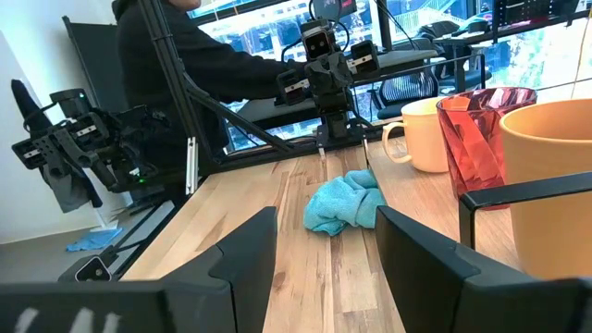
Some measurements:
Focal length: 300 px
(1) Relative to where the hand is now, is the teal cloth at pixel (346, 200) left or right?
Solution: Right
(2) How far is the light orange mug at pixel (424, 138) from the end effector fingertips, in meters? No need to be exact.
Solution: Approx. 0.35m
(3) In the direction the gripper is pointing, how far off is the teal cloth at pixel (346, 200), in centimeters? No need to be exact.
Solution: Approx. 28cm
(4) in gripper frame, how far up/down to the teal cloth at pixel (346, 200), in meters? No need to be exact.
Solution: 0.14m down
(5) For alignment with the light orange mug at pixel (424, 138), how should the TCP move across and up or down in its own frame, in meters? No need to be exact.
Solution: 0.16m to the right, then 0.05m down
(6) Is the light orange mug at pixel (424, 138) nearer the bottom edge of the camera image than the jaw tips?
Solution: No
